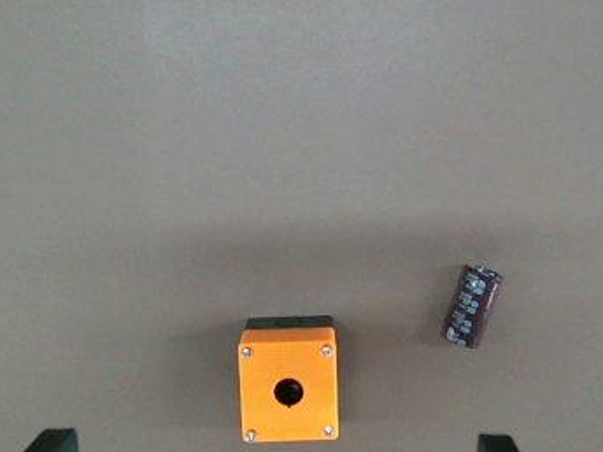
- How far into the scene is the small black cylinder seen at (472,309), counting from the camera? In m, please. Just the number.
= 0.534
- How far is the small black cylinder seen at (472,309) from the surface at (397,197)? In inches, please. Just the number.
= 4.2
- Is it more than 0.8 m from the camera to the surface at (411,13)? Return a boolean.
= False
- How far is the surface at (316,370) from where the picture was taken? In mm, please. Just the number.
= 507
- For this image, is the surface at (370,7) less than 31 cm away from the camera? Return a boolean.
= False
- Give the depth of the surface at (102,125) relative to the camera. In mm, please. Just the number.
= 534
